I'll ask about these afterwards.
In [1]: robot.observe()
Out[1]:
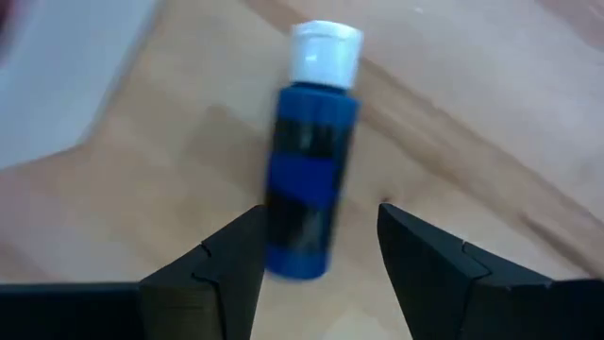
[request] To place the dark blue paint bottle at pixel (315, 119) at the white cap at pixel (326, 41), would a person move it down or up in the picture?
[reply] up
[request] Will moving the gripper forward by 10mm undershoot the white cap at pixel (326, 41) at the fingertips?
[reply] yes
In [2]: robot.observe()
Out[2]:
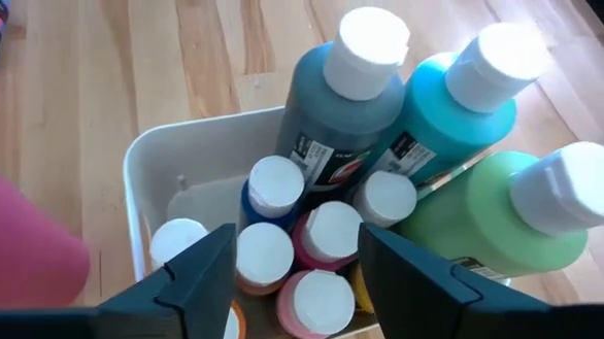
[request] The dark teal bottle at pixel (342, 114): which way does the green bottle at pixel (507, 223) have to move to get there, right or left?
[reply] left
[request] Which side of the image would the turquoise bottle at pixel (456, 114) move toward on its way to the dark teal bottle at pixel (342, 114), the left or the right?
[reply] left
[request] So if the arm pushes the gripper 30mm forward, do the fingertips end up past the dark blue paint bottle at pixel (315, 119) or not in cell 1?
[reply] yes
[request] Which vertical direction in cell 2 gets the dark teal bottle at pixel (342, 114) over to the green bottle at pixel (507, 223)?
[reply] down
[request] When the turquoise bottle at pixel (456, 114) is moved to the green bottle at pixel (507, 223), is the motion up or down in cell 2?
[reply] down
